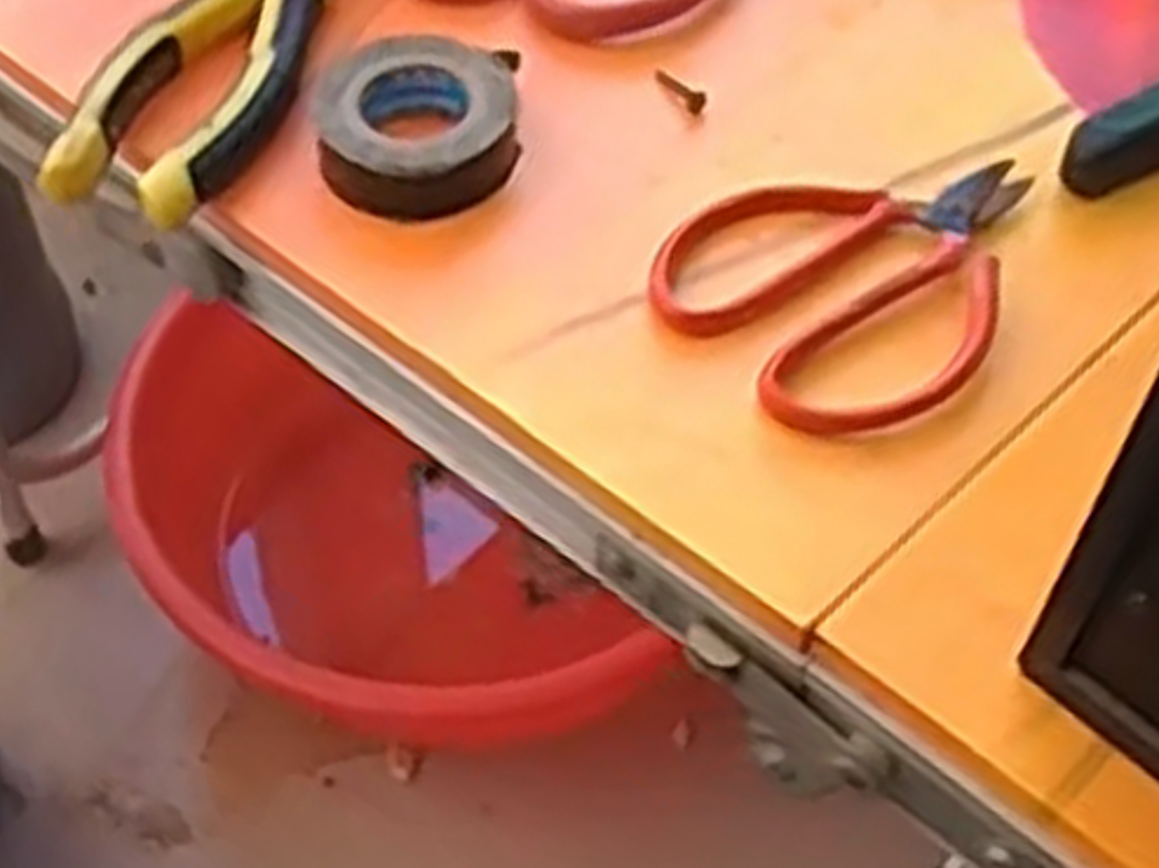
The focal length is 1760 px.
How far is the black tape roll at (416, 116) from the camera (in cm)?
48.1
